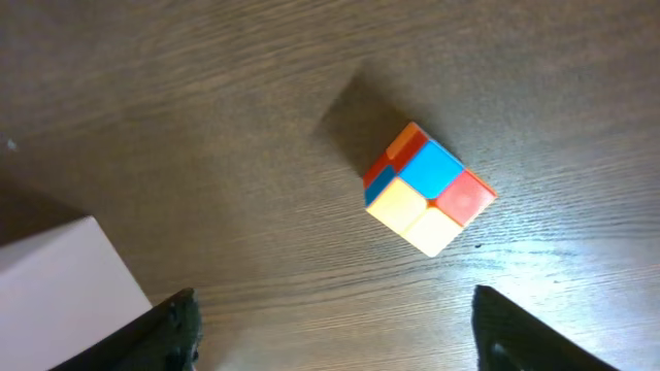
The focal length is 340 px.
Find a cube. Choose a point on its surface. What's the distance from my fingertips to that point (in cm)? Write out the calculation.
Where the fingertips would meet: at (326, 307), depth ≈ 9.5 cm
Cube: at (427, 196), depth ≈ 17.5 cm
Ahead = object depth - fingertip depth = 17.5 - 9.5 = 8.0 cm
Right of the fingertips ≈ 5.3 cm
Down from the fingertips ≈ -2.9 cm
Total distance = √(ahead² + right² + down²) = √(8.0² + 5.3² + (-2.9)²) = 10.0 cm
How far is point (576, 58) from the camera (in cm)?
19.3
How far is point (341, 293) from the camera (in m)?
0.262
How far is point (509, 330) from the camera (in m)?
0.067
